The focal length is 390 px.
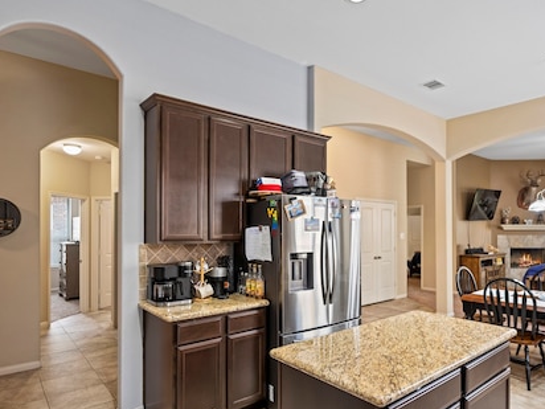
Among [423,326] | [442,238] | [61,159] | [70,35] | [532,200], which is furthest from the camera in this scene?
[532,200]

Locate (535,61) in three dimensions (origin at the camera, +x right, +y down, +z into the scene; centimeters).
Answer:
(281, -153, 393)

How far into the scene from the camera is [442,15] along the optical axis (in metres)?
3.19

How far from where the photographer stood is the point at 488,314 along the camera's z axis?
3.67 metres

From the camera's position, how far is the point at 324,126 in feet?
14.4

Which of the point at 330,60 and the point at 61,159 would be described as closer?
the point at 330,60

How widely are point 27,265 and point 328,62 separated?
389 cm

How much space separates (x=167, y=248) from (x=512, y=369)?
3620mm

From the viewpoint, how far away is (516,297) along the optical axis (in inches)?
134

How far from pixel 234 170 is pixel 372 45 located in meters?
1.86

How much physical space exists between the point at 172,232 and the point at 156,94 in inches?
40.2

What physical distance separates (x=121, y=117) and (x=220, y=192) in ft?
3.03

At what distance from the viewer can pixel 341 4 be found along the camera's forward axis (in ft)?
10.3

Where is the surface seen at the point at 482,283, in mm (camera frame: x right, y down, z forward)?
(4626, 1747, 8059)

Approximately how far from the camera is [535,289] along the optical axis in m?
4.76

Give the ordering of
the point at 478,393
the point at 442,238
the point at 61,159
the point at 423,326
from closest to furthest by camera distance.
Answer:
the point at 478,393
the point at 423,326
the point at 442,238
the point at 61,159

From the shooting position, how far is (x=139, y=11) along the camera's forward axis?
129 inches

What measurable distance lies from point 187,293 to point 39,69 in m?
3.15

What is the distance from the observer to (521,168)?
30.5 feet

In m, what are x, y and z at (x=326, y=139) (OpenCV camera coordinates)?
(0.58, -0.68, 4.10)

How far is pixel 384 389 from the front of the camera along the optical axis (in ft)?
4.43

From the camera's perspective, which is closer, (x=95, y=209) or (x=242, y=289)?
(x=242, y=289)
